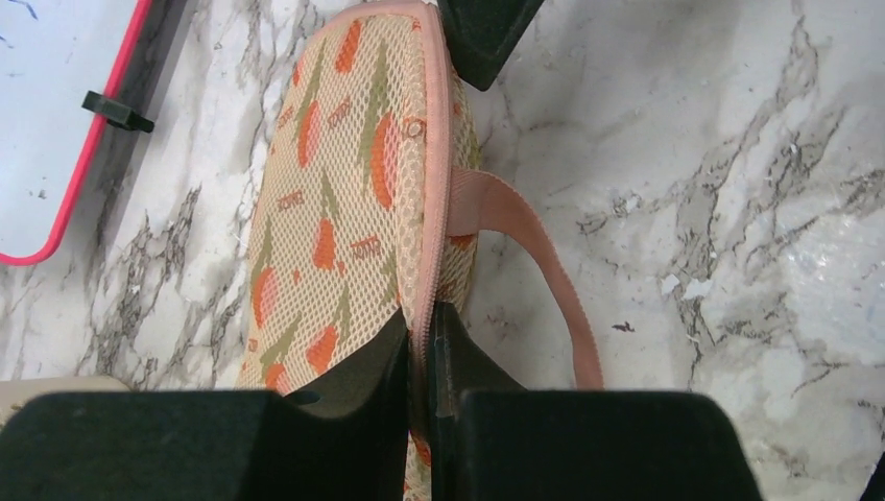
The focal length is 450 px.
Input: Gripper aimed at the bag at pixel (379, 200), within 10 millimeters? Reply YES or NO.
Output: NO
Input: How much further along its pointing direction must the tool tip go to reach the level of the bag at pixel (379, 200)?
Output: 3.3 centimeters along the approach axis.
